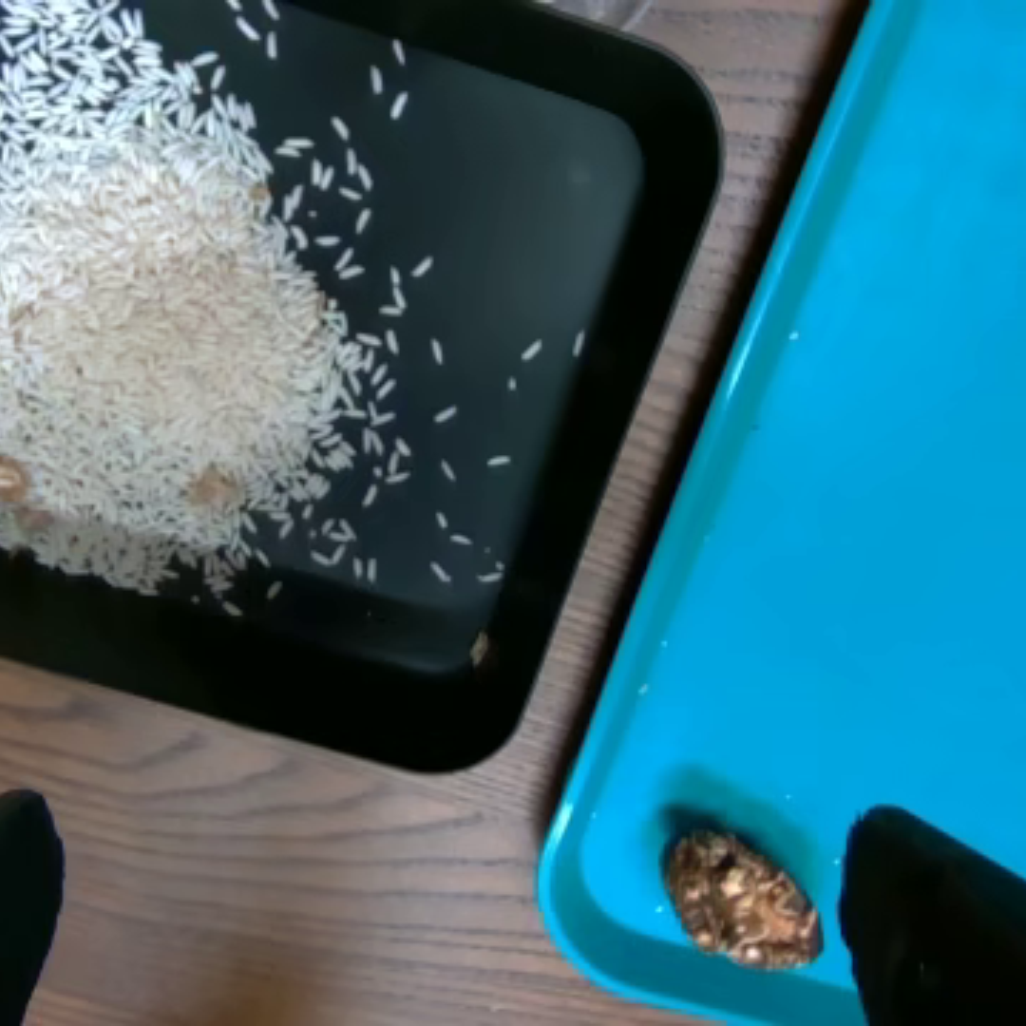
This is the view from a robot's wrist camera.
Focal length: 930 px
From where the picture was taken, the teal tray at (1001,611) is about 272 mm away.
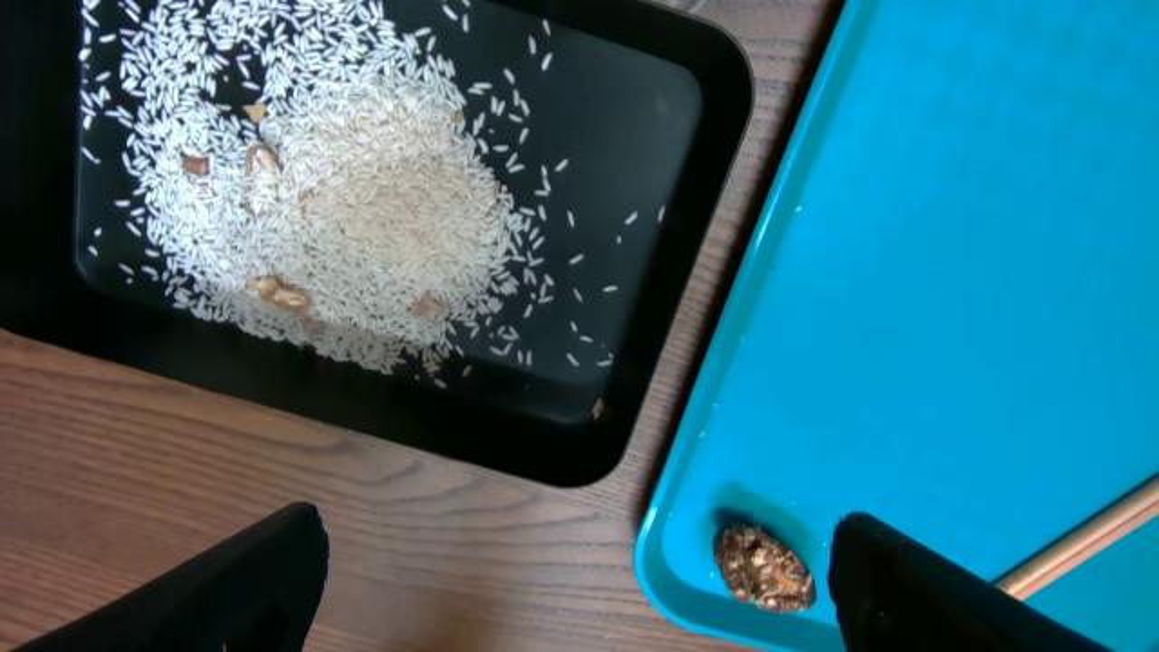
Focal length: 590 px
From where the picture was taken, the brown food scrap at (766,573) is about 275 mm away.
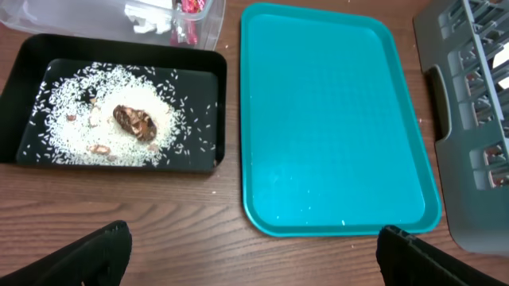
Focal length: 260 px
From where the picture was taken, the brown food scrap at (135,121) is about 338 mm away.
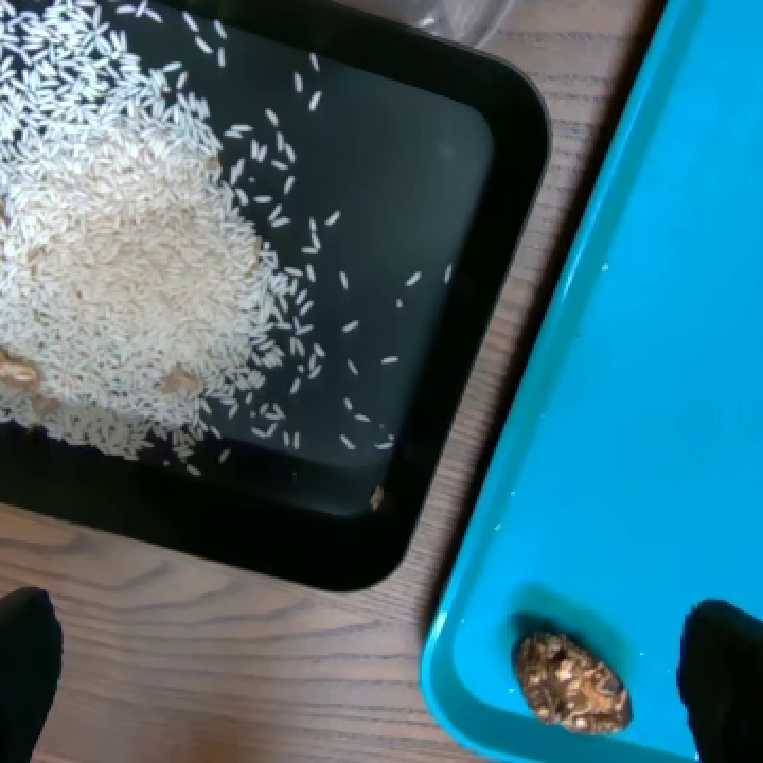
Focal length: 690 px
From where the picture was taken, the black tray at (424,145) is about 240 mm away.
